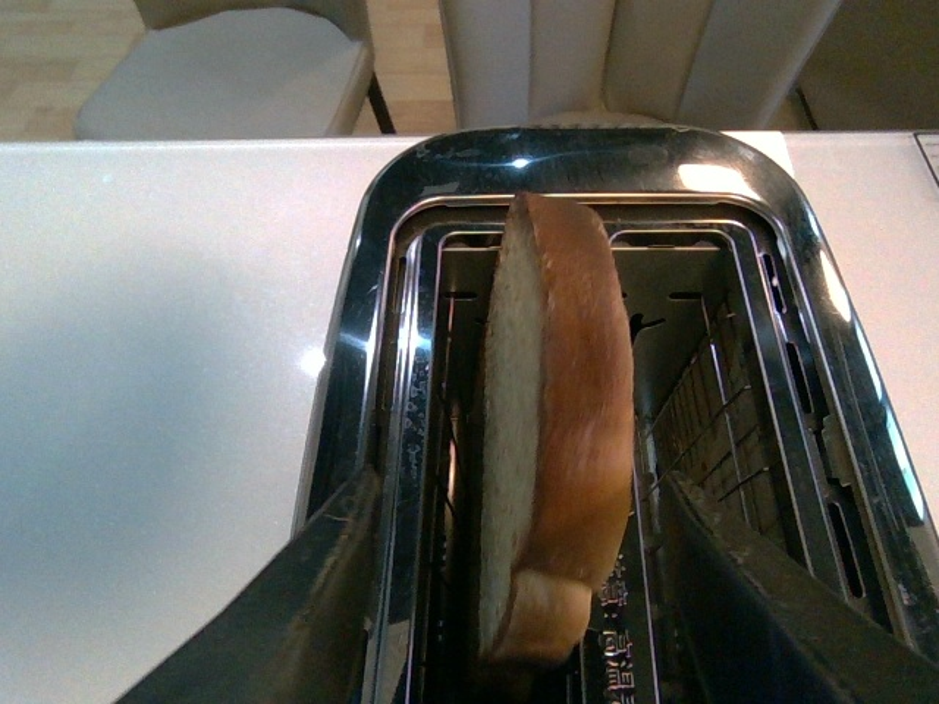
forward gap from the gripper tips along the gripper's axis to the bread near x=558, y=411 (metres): 0.01
